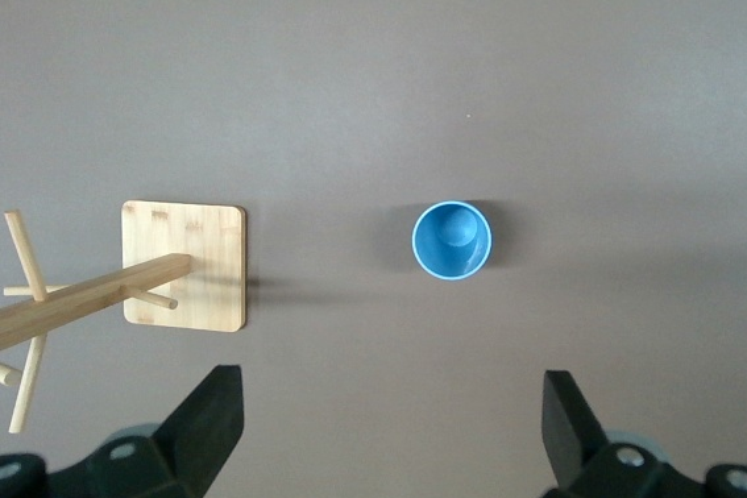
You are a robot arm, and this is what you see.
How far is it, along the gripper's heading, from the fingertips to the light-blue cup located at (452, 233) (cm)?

44.4 centimeters

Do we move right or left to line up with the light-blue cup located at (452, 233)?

Right

